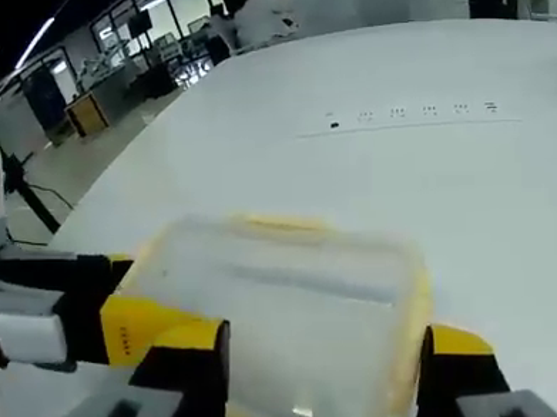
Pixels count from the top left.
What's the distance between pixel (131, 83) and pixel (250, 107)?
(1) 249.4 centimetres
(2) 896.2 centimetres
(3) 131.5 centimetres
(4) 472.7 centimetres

(4) 472.7 centimetres

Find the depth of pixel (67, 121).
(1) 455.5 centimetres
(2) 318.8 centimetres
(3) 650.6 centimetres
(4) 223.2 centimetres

(1) 455.5 centimetres

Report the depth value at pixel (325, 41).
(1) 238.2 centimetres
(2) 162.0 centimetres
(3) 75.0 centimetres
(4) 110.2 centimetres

(3) 75.0 centimetres

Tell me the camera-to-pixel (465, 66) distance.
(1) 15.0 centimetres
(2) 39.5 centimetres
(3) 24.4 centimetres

(2) 39.5 centimetres

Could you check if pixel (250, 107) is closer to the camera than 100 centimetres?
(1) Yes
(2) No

(1) Yes

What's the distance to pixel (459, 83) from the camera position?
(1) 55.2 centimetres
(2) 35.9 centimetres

(2) 35.9 centimetres

